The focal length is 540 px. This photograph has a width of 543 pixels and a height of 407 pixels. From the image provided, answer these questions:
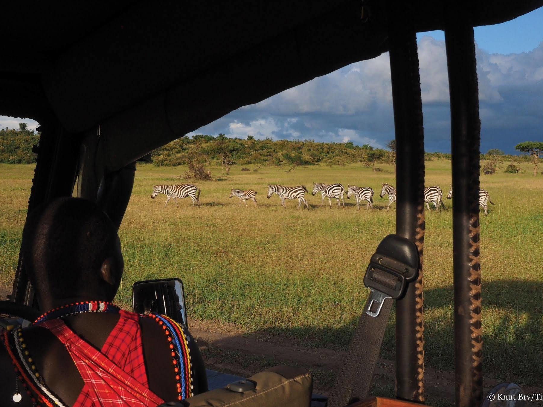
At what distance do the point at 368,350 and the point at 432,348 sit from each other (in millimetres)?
3995

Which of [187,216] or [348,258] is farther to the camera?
[187,216]

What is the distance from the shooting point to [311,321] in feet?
19.8

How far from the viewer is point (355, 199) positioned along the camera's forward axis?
73.2 feet

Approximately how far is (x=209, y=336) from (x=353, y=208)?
14222mm

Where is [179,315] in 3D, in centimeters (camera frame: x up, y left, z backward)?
(-41, 34, -198)

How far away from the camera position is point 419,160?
1.46 metres

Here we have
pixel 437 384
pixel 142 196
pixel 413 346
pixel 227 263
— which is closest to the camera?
pixel 413 346

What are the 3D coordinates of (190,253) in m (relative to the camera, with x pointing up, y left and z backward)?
(-0.93, 1.51, -10.08)

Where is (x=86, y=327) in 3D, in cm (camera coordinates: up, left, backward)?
(-26, 38, -113)

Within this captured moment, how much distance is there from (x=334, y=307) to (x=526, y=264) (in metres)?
4.06

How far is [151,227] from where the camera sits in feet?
44.9

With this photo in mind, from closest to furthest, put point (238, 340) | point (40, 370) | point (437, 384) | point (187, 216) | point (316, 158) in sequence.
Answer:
1. point (40, 370)
2. point (437, 384)
3. point (238, 340)
4. point (187, 216)
5. point (316, 158)

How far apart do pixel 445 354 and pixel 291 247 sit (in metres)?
6.20

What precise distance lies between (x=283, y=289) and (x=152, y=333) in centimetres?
639

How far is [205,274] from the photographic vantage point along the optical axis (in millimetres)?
8400

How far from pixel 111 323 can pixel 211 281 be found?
699 centimetres

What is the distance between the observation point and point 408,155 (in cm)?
145

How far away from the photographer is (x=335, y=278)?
815cm

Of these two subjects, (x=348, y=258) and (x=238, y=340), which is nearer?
(x=238, y=340)

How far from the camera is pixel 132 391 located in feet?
3.55

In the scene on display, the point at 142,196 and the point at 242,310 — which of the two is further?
the point at 142,196

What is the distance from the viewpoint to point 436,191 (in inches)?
691
